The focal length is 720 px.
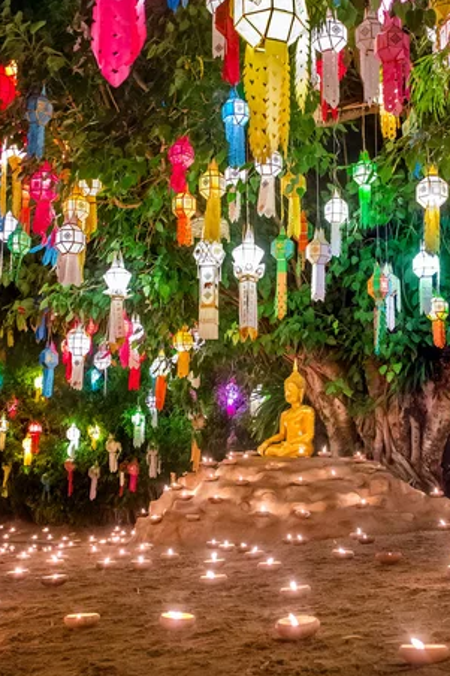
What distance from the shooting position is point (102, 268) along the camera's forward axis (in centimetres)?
898

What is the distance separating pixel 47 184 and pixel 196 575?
3395 mm

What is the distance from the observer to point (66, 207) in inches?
235

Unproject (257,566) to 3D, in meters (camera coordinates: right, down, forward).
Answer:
(0.23, 1.55, 4.93)

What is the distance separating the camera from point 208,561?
5.28 meters

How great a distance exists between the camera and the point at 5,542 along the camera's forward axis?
1245cm

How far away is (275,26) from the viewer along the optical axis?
2.41 metres

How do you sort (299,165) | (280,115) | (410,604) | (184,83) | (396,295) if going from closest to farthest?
1. (280,115)
2. (410,604)
3. (184,83)
4. (299,165)
5. (396,295)

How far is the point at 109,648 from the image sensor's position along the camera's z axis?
2835mm

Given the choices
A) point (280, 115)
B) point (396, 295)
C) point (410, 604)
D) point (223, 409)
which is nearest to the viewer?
point (280, 115)

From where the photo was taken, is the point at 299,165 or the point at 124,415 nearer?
the point at 299,165

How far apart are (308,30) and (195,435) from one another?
11199 mm

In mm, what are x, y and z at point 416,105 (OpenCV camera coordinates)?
(1085, -1318, 4013)

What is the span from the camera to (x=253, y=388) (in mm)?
12767

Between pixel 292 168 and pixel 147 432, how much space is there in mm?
9772

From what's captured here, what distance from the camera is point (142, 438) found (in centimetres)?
1372

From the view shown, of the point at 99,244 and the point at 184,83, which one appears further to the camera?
the point at 99,244

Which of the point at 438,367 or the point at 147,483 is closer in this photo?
the point at 438,367

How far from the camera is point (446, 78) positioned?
359cm

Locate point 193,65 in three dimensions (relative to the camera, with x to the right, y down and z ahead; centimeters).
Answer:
(-22, -188, 494)

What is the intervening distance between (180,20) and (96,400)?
1167 cm

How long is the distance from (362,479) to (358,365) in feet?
6.99

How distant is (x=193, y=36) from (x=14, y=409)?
1308 centimetres
